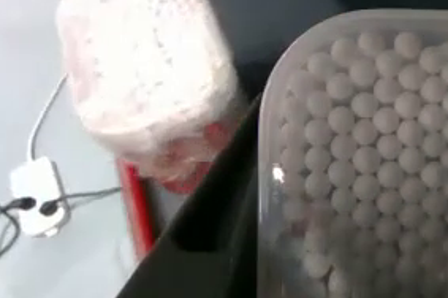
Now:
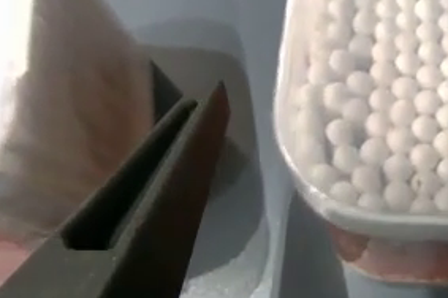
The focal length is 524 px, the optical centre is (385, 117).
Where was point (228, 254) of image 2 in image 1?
hidden
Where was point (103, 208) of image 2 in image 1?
on the gripper
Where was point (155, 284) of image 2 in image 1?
on the gripper
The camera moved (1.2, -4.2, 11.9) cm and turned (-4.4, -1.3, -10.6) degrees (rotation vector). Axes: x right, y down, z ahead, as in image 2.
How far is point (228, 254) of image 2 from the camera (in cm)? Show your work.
Match in image 1: hidden, so can't triangulate
Depth by eye: about 15.9 cm
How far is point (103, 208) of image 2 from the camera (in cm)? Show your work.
Match in image 1: it moves with the camera, so can't triangulate
Depth by eye: about 8.7 cm
